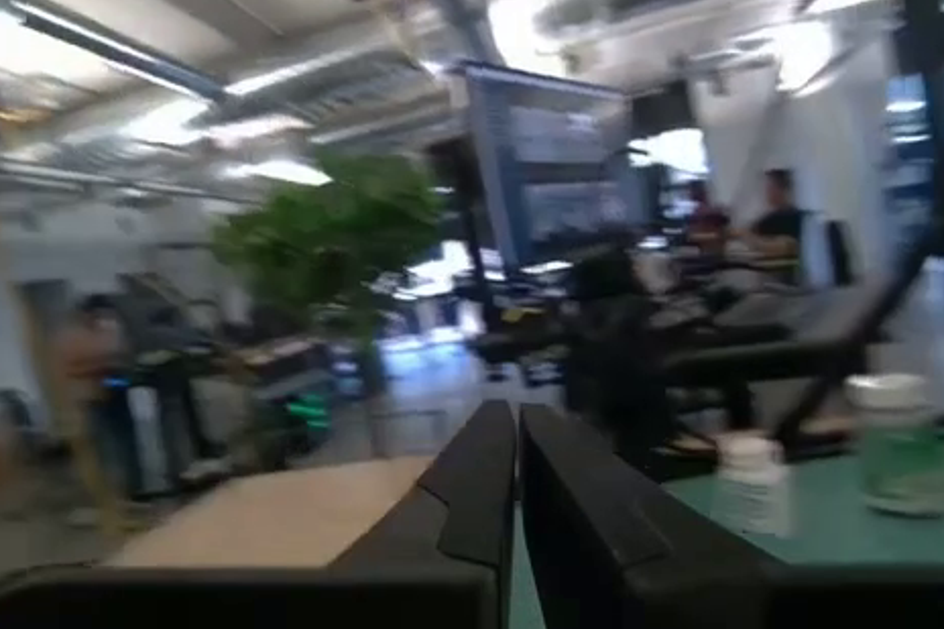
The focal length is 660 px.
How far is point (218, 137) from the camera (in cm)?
483.7
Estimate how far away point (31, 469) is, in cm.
482.9
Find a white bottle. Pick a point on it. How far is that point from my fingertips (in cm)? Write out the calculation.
Where the fingertips would meet: at (516, 435), depth ≈ 11.0 cm
White bottle: at (755, 497), depth ≈ 56.5 cm
Forward = object depth − fingertip depth = 56.5 − 11.0 = 45.5 cm
Right of the fingertips ≈ 24.9 cm
Down from the fingertips ≈ 13.4 cm
Straight-line distance = √(forward² + right² + down²) = √(45.5² + 24.9² + 13.4²) = 53.6 cm
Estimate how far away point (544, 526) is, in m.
0.086
